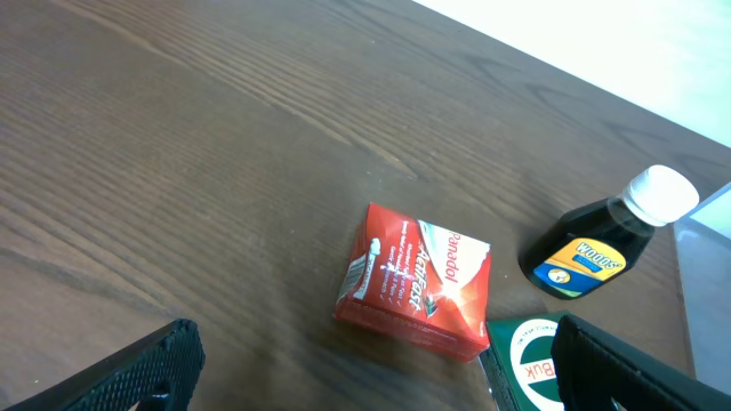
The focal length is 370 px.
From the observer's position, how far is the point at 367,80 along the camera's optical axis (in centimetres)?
38.3

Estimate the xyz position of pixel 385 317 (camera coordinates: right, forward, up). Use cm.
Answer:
(0.9, 20.4, -6.2)

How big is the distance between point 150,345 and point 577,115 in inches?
20.12

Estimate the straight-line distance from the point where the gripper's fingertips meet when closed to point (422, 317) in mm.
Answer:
112

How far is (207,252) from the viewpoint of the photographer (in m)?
0.223

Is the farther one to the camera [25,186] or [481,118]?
[481,118]

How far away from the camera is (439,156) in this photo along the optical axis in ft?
1.109

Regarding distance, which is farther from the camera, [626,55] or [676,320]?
[626,55]

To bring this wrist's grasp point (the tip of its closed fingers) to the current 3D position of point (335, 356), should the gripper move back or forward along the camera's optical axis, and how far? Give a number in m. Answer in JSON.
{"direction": "forward", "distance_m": 0.111}

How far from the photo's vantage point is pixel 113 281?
19.9 centimetres

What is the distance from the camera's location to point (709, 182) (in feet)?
1.471

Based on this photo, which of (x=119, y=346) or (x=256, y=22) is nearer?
(x=119, y=346)

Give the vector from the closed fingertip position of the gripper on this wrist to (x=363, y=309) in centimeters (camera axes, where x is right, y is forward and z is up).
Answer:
(-0.2, 10.8, -2.3)

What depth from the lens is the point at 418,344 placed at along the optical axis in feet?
0.720

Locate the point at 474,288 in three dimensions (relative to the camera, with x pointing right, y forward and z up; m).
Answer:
(0.063, 0.222, -0.049)

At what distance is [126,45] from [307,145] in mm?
184

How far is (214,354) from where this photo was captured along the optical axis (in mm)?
191

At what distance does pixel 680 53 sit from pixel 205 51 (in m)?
0.580

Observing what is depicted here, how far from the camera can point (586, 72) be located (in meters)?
0.532

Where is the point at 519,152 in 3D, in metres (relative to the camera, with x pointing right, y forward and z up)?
(0.153, 0.377, 0.055)

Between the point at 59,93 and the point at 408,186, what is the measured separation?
0.268 m

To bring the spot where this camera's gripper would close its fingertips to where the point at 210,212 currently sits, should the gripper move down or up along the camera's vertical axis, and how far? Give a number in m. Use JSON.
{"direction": "up", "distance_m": 0.029}

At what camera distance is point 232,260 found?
0.224m

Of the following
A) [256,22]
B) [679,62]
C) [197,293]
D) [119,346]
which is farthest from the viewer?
[679,62]

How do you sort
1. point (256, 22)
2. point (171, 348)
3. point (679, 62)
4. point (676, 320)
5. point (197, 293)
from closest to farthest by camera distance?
point (171, 348), point (197, 293), point (676, 320), point (256, 22), point (679, 62)

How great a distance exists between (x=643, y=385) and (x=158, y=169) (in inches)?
10.69

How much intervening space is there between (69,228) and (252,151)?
0.404 ft
